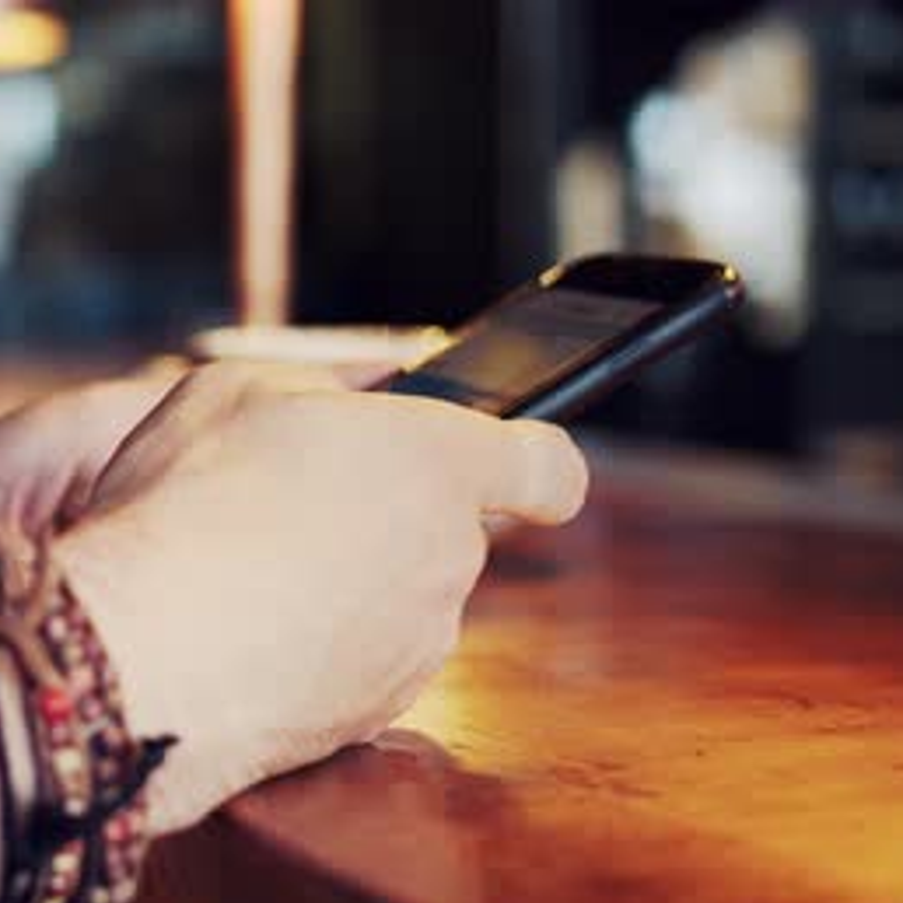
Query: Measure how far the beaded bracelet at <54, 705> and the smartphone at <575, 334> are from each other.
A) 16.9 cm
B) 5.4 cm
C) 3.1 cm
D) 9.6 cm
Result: A) 16.9 cm
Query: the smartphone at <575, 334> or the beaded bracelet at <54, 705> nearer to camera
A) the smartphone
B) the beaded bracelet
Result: B) the beaded bracelet
